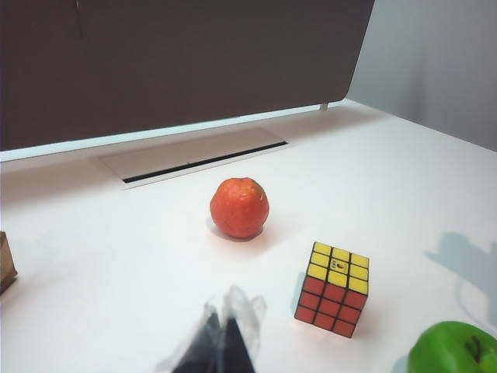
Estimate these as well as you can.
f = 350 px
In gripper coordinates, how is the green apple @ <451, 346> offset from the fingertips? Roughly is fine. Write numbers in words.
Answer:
Right: fifteen centimetres / down: fifteen centimetres / forward: eleven centimetres
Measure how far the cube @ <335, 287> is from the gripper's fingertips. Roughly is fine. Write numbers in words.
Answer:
Twenty-five centimetres
